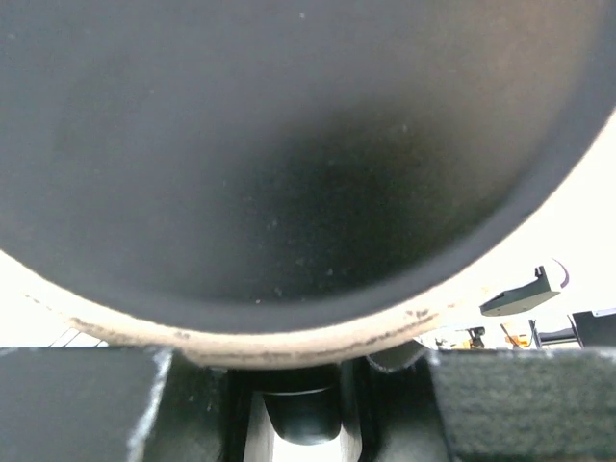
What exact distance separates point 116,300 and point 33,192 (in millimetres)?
22

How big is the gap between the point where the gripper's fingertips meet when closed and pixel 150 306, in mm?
90

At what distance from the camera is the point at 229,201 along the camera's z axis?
0.06m

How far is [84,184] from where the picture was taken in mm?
62

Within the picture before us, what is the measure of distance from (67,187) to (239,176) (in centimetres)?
2.8

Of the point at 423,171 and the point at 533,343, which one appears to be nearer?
the point at 423,171

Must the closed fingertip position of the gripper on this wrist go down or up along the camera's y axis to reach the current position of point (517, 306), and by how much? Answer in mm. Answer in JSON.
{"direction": "down", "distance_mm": 79}

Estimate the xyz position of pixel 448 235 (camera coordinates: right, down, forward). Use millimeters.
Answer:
(24, 0, 61)

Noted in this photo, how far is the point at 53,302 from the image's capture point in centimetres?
6.2

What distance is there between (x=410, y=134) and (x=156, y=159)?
1.63 inches

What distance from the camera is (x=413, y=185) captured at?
61 millimetres

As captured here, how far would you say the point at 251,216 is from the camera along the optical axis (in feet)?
0.20

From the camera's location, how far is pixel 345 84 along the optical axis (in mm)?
59

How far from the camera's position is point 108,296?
0.207ft

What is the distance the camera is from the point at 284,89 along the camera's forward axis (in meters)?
0.06

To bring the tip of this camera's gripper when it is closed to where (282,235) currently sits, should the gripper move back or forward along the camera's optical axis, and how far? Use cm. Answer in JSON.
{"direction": "back", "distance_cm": 8.7}

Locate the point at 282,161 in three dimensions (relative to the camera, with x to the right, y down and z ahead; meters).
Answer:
(-0.004, -0.012, 0.060)

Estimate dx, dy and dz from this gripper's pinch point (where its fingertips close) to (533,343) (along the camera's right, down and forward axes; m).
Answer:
(0.571, 0.253, 0.762)

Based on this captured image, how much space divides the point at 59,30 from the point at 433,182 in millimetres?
63

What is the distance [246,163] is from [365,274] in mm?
26

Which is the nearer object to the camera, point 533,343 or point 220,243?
point 220,243

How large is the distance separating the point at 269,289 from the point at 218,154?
0.077 ft

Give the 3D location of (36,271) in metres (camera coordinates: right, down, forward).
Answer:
(-0.044, 0.006, 0.062)

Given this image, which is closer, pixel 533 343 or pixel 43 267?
pixel 43 267

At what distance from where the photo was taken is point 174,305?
0.06 metres
